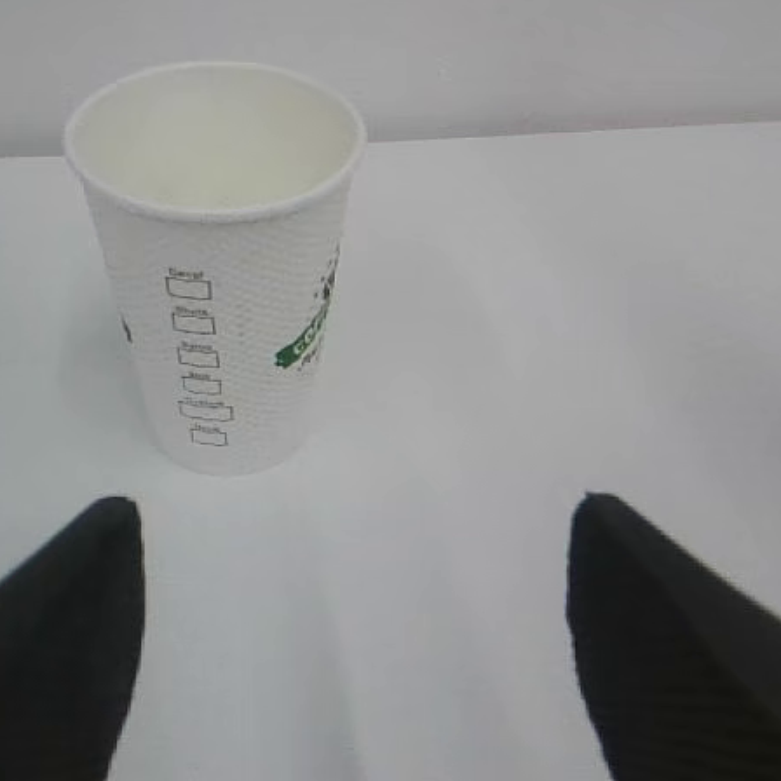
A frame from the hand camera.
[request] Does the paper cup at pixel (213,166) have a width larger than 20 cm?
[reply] no
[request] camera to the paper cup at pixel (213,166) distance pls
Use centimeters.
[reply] 29.2 cm
